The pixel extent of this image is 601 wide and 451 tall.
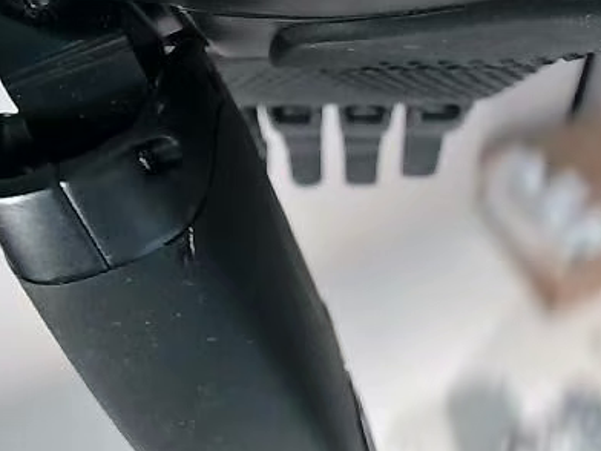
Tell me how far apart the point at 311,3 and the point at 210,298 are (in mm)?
37

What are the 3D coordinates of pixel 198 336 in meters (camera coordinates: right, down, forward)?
(-0.014, 0.015, 0.063)

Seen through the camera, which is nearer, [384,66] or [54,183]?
[54,183]

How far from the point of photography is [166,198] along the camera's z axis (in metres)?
0.06

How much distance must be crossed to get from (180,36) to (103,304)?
3.6 centimetres

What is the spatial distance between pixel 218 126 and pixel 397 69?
1.25 inches

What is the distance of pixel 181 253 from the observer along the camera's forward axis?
58mm

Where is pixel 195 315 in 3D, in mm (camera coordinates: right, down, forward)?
(-14, 12, 61)

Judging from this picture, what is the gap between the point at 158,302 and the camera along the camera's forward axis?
0.196 ft

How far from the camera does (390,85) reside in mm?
85

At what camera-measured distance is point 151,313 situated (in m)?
0.06

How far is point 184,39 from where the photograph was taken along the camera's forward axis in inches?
2.46

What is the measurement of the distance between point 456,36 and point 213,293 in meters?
0.05

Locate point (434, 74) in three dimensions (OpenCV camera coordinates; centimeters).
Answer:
(2.2, -2.5, 7.8)

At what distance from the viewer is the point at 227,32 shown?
0.205 feet

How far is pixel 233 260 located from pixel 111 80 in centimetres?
2.6

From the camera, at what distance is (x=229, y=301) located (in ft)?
0.20

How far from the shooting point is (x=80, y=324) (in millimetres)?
60
